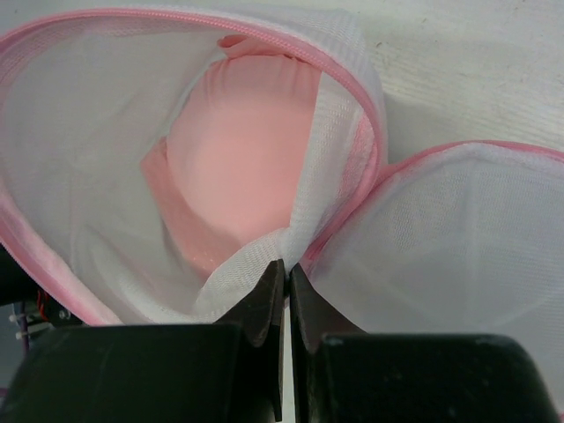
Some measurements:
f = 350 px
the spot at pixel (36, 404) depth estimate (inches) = 1.2
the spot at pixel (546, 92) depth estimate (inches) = 6.7
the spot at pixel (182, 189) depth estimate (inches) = 8.9
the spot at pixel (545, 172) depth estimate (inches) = 6.7
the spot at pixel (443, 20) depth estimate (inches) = 7.4
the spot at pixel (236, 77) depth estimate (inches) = 8.1
